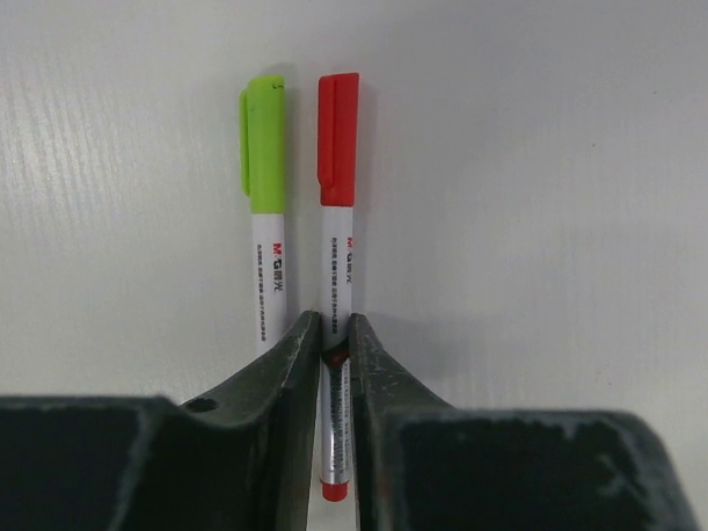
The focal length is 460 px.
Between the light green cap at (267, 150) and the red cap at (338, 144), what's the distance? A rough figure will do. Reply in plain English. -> About 0.02 m, straight-line.
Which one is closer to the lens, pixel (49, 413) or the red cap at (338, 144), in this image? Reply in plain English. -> That would be pixel (49, 413).
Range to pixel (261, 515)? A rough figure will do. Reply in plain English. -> Its depth is about 0.07 m.
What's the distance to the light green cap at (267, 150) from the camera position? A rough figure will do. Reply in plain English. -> I'd estimate 0.14 m.
